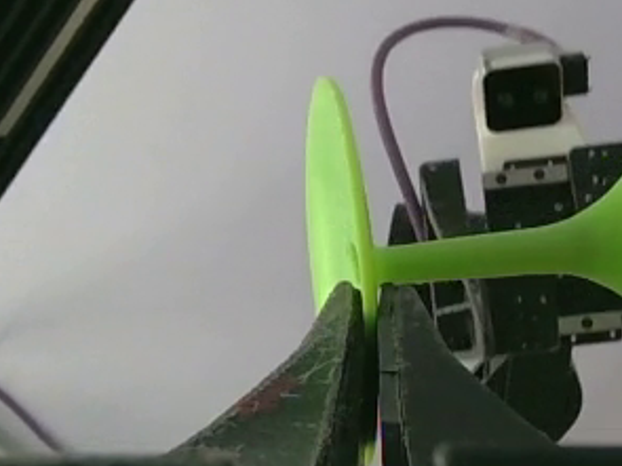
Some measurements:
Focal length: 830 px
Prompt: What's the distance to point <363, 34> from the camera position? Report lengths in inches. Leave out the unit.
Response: 31.3

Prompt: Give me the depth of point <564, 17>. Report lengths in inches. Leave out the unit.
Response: 29.2

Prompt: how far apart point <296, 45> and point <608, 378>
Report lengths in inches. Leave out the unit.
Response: 17.8

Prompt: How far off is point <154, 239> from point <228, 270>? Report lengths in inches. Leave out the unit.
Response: 3.4

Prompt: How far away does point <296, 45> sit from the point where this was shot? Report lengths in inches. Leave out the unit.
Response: 32.1

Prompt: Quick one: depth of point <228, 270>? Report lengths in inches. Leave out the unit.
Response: 34.8

